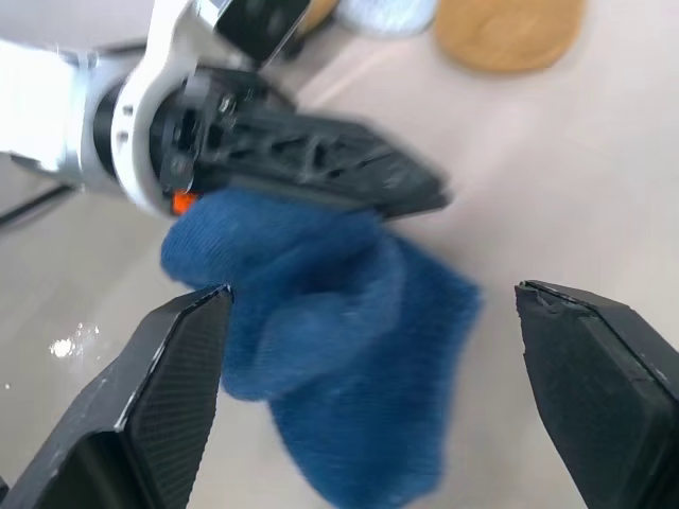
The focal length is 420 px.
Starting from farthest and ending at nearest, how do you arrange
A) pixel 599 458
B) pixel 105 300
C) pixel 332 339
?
pixel 105 300, pixel 332 339, pixel 599 458

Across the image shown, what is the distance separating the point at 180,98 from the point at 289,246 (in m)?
0.067

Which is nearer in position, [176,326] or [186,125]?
[176,326]

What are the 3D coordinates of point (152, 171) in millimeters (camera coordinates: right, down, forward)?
(-67, -31, 153)

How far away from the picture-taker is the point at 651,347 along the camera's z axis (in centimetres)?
6.5

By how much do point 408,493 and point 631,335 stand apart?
9.7 centimetres

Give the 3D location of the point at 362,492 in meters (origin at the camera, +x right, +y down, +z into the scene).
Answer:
(0.009, 0.079, 0.138)

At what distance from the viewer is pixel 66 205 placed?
0.239 metres

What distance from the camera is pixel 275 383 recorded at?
12.7 cm

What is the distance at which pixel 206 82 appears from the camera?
5.69 inches

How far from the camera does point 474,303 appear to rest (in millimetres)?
162

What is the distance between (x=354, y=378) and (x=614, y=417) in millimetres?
98

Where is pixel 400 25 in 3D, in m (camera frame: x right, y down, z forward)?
(0.039, -0.134, 0.242)

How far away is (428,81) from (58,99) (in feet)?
0.577

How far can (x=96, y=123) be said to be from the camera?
6.31 inches

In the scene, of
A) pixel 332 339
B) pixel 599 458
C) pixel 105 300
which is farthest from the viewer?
pixel 105 300

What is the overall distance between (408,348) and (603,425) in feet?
0.302

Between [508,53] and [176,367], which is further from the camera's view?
[508,53]

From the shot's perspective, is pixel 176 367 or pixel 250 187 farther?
pixel 250 187

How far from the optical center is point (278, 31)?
166mm

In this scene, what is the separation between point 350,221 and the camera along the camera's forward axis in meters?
0.133

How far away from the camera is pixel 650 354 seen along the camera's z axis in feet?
0.209

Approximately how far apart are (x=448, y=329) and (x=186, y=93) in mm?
127
